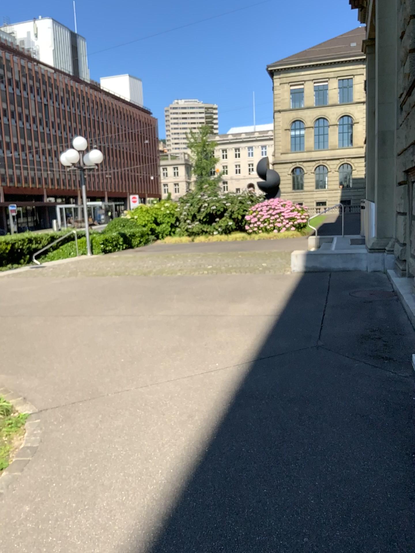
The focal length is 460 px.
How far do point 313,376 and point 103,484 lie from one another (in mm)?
2018

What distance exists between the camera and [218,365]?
433cm

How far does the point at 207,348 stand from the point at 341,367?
140 centimetres

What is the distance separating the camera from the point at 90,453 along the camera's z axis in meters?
2.89

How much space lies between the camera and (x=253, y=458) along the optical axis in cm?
276

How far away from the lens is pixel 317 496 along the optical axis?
237 cm

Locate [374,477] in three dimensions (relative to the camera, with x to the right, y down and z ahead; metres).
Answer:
(0.91, 1.12, 2.51)

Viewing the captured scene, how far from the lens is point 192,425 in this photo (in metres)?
3.20

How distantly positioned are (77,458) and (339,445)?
63.2 inches

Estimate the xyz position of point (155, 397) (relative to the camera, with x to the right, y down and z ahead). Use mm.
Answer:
(-405, 1011, 3689)

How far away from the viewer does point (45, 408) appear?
3.53 m

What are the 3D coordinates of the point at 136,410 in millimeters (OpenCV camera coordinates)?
(-526, 1047, 3467)

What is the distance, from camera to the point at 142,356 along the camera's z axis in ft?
15.1

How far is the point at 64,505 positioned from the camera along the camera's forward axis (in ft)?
7.91

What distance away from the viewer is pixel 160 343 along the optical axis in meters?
4.99

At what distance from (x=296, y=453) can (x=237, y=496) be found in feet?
1.74
